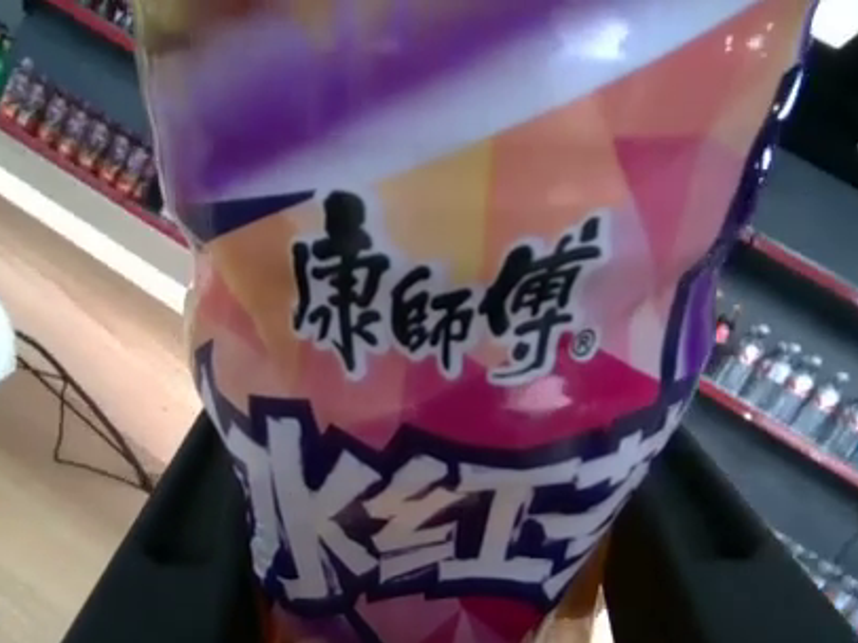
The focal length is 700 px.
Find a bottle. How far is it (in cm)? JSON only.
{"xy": [808, 421], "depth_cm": 181.5}
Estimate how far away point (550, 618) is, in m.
0.085
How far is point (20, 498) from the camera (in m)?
0.499
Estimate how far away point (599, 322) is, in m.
0.062
